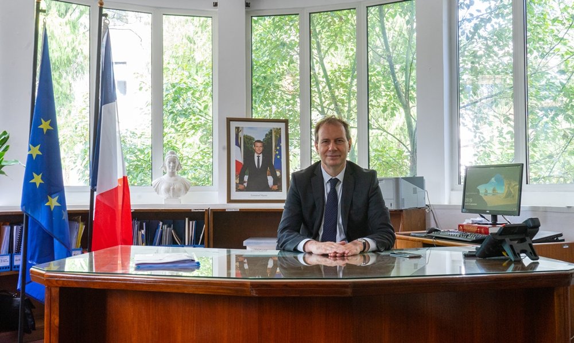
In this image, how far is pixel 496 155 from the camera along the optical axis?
390 cm

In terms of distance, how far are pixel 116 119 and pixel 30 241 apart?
3.29 ft

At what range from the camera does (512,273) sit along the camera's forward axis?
1488 mm

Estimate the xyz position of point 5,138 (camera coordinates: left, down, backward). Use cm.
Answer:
(205, -24, -348)

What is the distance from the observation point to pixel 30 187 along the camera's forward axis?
2.89 meters

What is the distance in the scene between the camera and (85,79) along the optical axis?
14.6 ft

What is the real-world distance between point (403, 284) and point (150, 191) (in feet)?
11.7

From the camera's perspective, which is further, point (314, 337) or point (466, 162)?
point (466, 162)

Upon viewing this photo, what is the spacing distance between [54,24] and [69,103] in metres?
0.71

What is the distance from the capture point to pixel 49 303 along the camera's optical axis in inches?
61.7

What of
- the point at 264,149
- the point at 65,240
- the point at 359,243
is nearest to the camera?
the point at 359,243

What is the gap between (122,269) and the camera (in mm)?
1570

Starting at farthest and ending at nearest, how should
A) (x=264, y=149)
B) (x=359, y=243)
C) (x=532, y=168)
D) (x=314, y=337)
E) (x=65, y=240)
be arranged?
(x=264, y=149)
(x=532, y=168)
(x=65, y=240)
(x=359, y=243)
(x=314, y=337)

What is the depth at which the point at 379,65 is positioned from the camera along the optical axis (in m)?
4.54

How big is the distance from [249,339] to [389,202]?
241 centimetres

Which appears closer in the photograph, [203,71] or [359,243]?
[359,243]

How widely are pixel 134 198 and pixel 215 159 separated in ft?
2.77

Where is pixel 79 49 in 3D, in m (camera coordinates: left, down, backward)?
(1.92, -1.13, -4.42)

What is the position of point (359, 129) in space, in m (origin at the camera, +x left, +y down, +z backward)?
(-0.70, -0.40, -4.61)

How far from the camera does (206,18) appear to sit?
15.8 ft

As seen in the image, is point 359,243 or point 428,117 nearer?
point 359,243

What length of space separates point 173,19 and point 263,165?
5.82 feet

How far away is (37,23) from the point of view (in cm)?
301
